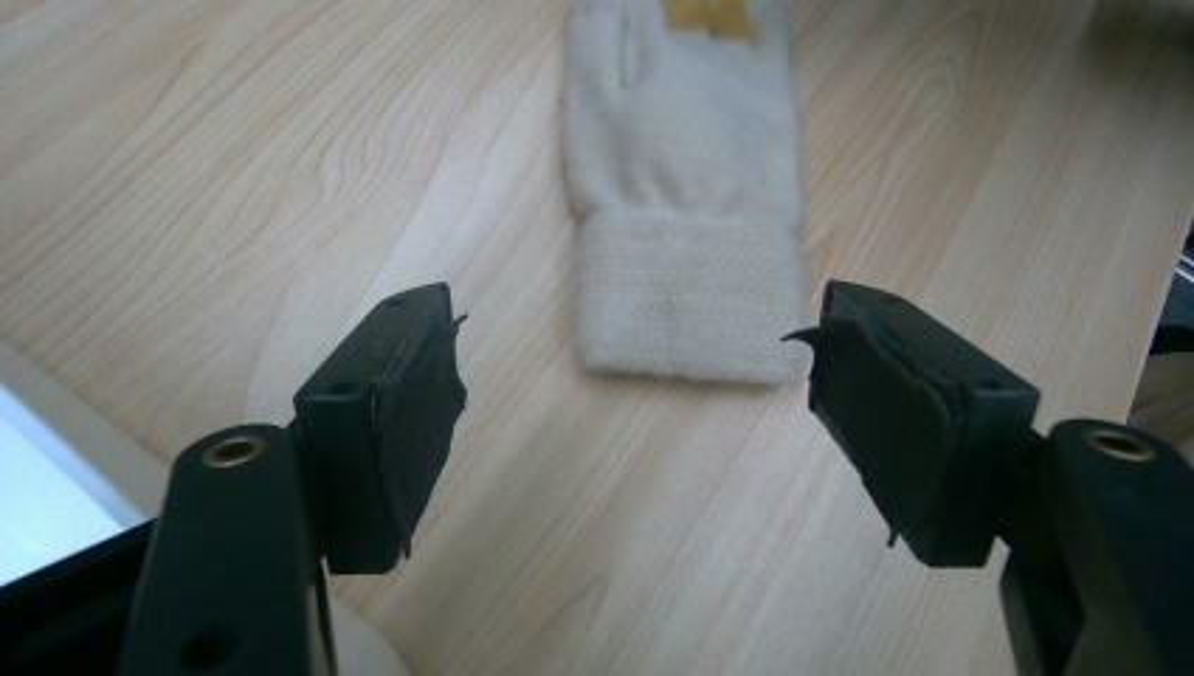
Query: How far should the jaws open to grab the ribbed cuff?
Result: 51 millimeters.
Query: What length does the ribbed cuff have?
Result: 73 millimeters.
